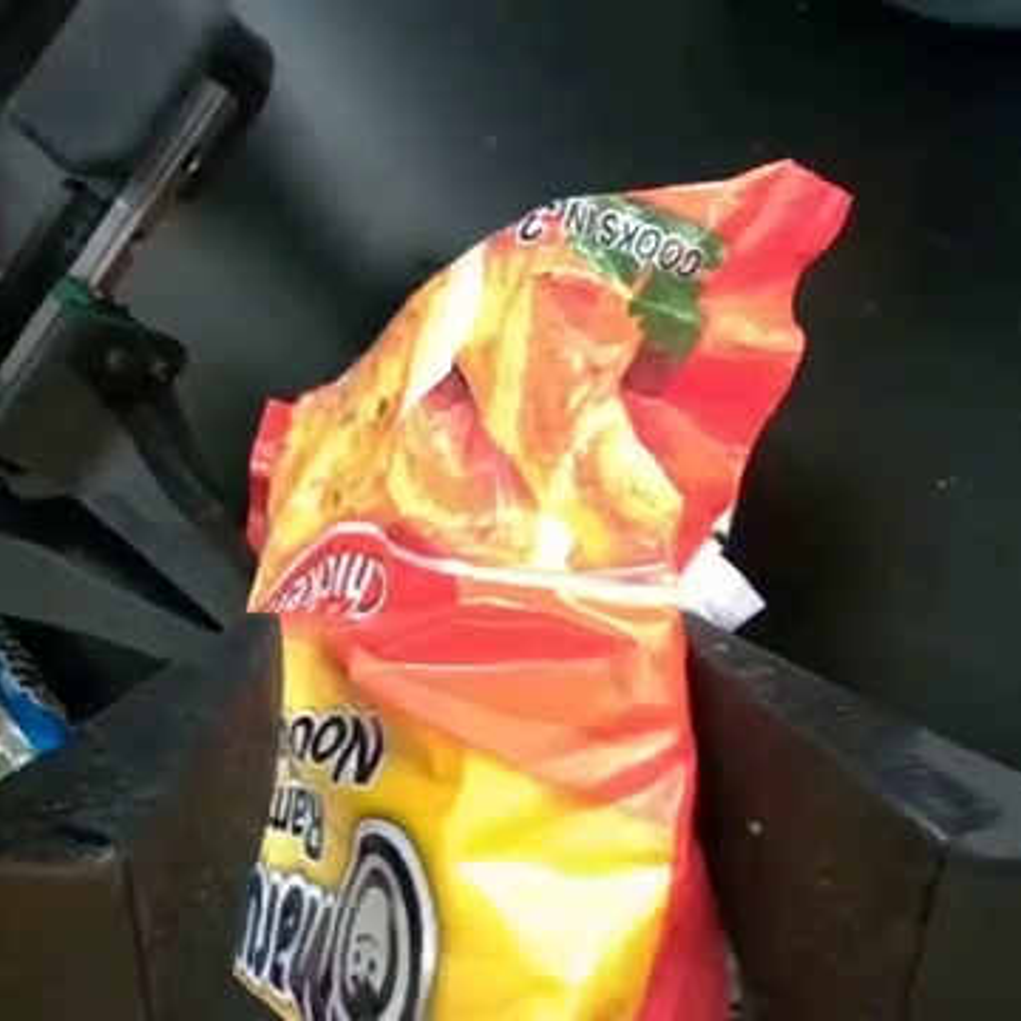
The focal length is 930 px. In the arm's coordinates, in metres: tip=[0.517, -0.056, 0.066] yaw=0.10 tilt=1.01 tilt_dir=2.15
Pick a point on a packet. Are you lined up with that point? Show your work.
Packet: at (489, 568)
Going straight down, the gripper lands at: (488, 660)
Error right in the picture: about 0.007 m
Error up in the picture: about 0.006 m
Picture right, in the arm's axes = (cos(yaw), sin(yaw)) = (cos(0.10), sin(0.10)) = (0.995, 0.100)
Picture up, in the arm's axes = (-sin(yaw), cos(yaw)) = (-0.100, 0.995)
Move = error right * picture right + error up * picture up = 0.007 * (0.995, 0.100) + 0.006 * (-0.100, 0.995) = (0.006, 0.007) m
Goal = tip + move = (0.517, -0.056) + (0.006, 0.007) = (0.523, -0.049) m
Length of the move = sqrt(0.006^2 + 0.007^2) = 0.009 m
Lined up (within 0.02 m)? 0.009 < 0.02, so yes
